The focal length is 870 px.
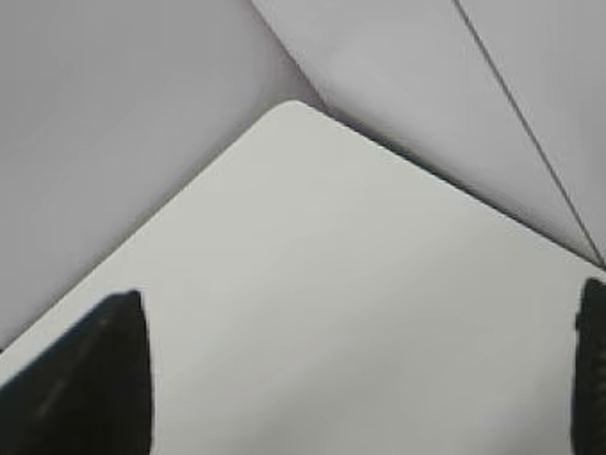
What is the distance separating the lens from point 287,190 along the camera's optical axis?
28.51 inches

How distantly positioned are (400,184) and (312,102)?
10.29 inches

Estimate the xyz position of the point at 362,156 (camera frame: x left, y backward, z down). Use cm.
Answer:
(-4.7, -69.0, -5.7)

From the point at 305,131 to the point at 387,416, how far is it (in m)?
0.343

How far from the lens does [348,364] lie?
540 mm

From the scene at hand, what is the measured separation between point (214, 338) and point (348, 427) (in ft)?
0.546

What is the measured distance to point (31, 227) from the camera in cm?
78.8

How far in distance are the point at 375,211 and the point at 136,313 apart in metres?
0.524

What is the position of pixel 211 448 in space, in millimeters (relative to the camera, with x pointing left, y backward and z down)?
(56, -564, 137)

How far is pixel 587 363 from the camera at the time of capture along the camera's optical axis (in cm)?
11.0

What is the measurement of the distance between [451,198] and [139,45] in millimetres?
337

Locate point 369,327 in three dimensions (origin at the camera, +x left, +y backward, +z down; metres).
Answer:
(-0.042, -0.550, 0.062)

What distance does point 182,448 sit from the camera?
580 mm

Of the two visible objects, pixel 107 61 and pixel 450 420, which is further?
pixel 107 61

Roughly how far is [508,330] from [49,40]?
463 mm

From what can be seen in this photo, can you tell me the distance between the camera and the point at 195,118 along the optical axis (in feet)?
2.695

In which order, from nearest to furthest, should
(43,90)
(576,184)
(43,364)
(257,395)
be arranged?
(43,364) → (576,184) → (257,395) → (43,90)

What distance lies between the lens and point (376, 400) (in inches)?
19.93

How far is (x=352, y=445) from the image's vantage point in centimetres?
49.6

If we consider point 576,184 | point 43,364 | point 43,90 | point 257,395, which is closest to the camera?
point 43,364

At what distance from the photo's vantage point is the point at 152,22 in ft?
2.521

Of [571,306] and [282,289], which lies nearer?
[571,306]

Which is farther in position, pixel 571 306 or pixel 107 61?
pixel 107 61
